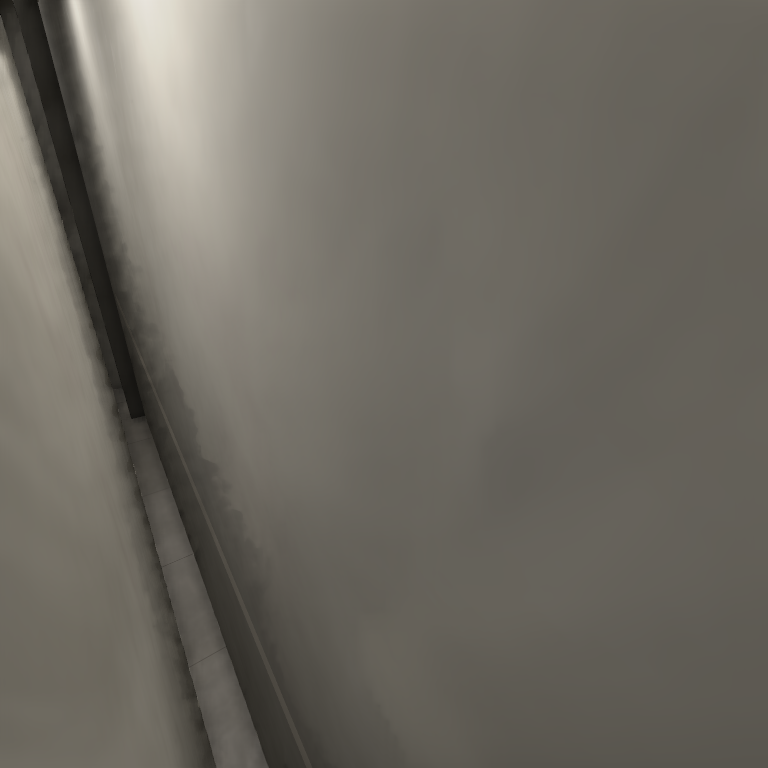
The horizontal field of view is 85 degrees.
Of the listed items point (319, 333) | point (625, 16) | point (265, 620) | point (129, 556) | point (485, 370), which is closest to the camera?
point (625, 16)

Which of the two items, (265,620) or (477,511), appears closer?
(477,511)

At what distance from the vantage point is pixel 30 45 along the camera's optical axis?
4.886ft

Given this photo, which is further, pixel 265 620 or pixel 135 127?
pixel 265 620

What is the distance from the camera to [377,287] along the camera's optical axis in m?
0.164

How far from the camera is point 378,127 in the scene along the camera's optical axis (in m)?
0.141

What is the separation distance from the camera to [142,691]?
0.213 m

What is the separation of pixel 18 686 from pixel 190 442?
82.5cm

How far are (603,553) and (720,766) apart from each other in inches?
1.99

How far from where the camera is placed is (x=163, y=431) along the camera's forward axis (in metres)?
1.419

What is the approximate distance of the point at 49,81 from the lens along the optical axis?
155.7 cm

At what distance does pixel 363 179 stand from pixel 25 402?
0.464 feet

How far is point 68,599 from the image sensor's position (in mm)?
122

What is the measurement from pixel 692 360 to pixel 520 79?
0.074 meters

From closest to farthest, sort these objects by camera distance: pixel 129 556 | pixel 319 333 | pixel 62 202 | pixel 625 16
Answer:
pixel 625 16
pixel 319 333
pixel 129 556
pixel 62 202

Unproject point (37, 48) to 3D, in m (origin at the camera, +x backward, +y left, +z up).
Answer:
(-1.502, 1.256, 1.216)

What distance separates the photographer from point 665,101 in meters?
0.075

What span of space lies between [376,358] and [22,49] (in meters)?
2.556

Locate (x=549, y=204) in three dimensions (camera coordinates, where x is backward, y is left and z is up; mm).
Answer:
(-98, -39, 42)

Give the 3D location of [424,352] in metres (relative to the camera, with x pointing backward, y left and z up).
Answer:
(-0.150, -0.015, 0.011)

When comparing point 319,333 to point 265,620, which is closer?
point 319,333

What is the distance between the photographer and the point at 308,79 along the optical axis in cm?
16.9

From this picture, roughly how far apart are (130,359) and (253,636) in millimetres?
1924
